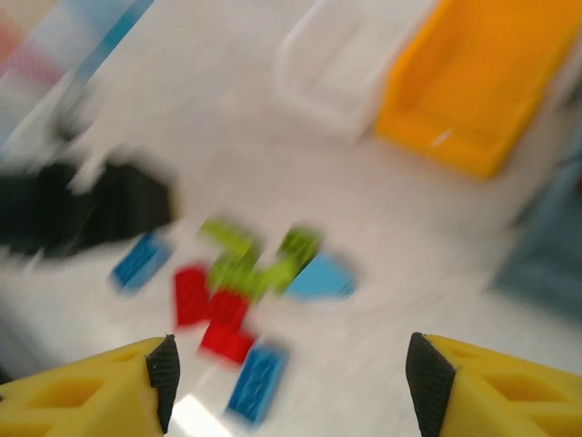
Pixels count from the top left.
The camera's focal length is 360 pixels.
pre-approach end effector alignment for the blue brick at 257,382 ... left by 28 millimeters, down by 199 millimeters
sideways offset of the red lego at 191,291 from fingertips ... left by 102 millimeters
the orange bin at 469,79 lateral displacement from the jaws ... right by 198 millimeters
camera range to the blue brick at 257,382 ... 318 millimeters
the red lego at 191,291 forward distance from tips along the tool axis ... 232 millimeters
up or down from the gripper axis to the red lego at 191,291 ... down
